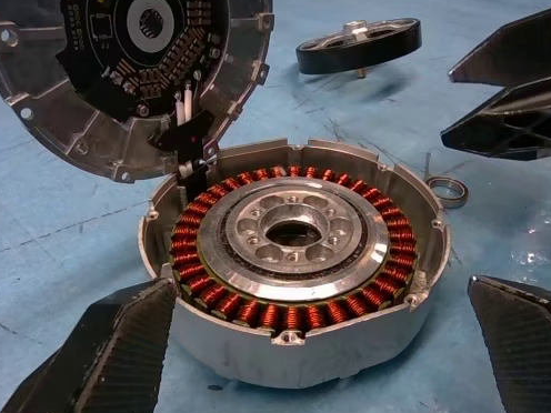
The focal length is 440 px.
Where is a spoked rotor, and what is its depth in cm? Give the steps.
Pixel: (359, 46)
Opposite edges: (295, 52), (420, 45)
Size in pixels = sqrt((420 - 295)**2 + (52 - 45)**2) = 125 px
Real size ~ 8.0 cm
Depth = focal length * real size / size in pixels = 440 * 8.0 / 125 = 28.2 cm
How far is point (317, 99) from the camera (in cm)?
27.7
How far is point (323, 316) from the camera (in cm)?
12.0
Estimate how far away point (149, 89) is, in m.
0.138
